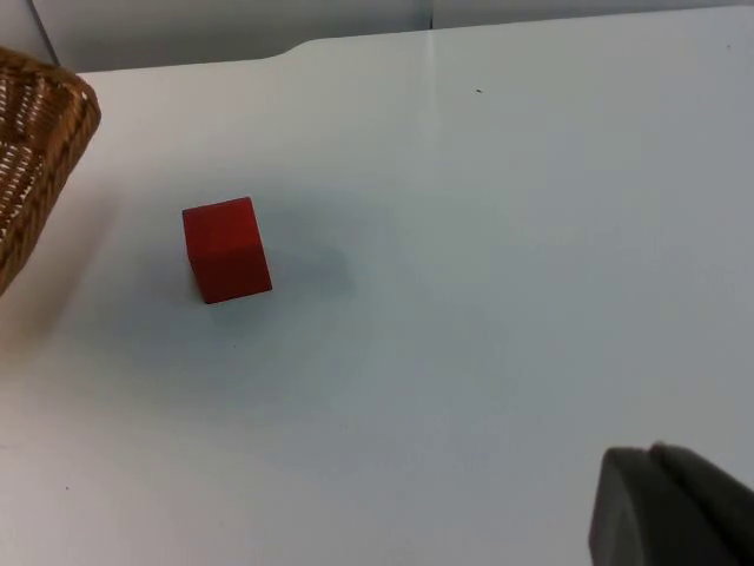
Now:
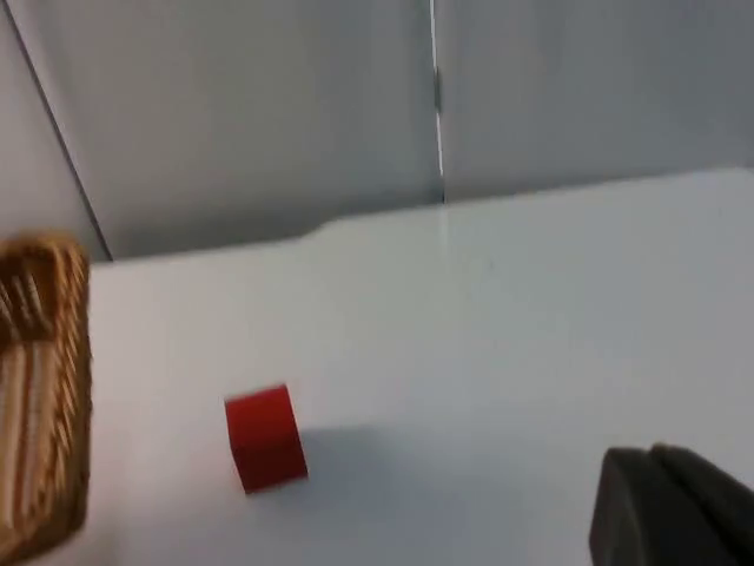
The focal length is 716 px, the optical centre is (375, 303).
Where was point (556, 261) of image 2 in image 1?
[546, 93]
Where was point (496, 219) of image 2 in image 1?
[487, 45]
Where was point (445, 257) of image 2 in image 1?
[429, 82]
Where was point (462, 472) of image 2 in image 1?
[428, 299]
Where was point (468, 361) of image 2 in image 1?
[444, 191]
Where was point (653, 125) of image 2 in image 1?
out of view
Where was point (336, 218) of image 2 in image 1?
[312, 32]
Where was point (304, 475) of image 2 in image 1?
[268, 291]
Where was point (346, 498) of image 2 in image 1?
[308, 317]
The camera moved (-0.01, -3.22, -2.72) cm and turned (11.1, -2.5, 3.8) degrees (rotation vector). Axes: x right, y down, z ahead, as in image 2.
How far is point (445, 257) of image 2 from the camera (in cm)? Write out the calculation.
Match in image 1: (429, 82)
Lens distortion: small
Corrected for the turn = (429, 82) rotated by (-11.1, 2.5, -3.8) degrees = (448, 223)
Disparity in y = 223 - 257 = -34 px
Pixels from centre = 223 - 303 = -80 px
Depth = (focal length * move down - pixels from centre * move ahead) / disparity = (716 * (-3.22) - (-80) * (-2.72)) / (-34) = (-2305.52 - 217.6) / (-34) = -2523.12 / (-34) = 74.2 cm
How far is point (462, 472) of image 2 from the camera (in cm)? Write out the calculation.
Match in image 1: (428, 299)
Lens distortion: small
Corrected for the turn = (428, 299) rotated by (-11.1, 2.5, -3.8) degrees = (465, 435)
Disparity in y = 435 - 472 = -37 px
Pixels from centre = 435 - 303 = 132 px
Depth = (focal length * move down - pixels from centre * move ahead) / disparity = (716 * (-3.22) - 132 * (-2.72)) / (-37) = (-2305.52 - (-359.04)) / (-37) = -1946.48 / (-37) = 52.6 cm
